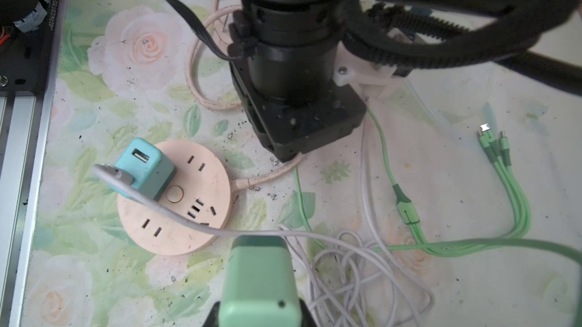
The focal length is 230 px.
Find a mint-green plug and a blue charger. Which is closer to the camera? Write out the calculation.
Mint-green plug: pixel (258, 285), depth ≈ 7.7 cm
Blue charger: pixel (144, 168), depth ≈ 17.8 cm
Compare the depths: 7.7 < 17.8
Closer to the camera: mint-green plug
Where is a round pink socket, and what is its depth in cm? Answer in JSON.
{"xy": [181, 240], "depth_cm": 20.5}
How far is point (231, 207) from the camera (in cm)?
24.0
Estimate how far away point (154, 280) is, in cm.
22.0
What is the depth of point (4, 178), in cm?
23.4
